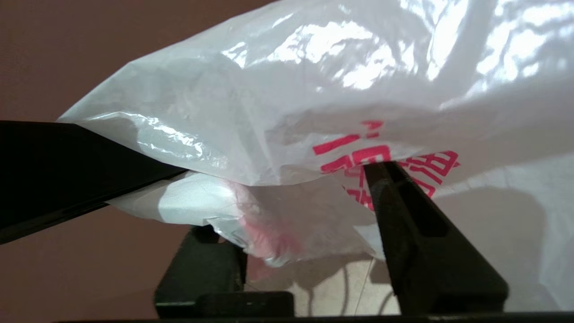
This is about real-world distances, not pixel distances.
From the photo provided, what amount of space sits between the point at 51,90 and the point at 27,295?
0.28m

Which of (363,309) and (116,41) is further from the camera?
(363,309)

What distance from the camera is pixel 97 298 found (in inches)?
18.77

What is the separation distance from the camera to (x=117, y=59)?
0.41 m

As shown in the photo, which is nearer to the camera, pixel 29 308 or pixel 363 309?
pixel 29 308

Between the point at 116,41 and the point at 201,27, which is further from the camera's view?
the point at 201,27

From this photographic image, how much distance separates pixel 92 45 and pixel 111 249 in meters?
0.32

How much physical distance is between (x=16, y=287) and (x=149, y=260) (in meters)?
0.18

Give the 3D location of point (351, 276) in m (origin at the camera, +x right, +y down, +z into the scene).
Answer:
(0.134, 0.236, 0.605)

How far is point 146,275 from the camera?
1.771 feet

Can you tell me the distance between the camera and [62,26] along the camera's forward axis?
0.36 meters

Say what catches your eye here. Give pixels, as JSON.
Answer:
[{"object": "new bag", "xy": [269, 111]}]

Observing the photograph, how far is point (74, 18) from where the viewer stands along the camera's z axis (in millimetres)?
366

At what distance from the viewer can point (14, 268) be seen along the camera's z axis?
38.0cm

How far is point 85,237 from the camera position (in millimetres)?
440

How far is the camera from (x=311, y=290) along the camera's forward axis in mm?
638

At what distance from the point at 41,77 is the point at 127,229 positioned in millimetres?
258

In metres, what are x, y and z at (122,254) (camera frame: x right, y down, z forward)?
(-0.282, 0.155, 0.493)
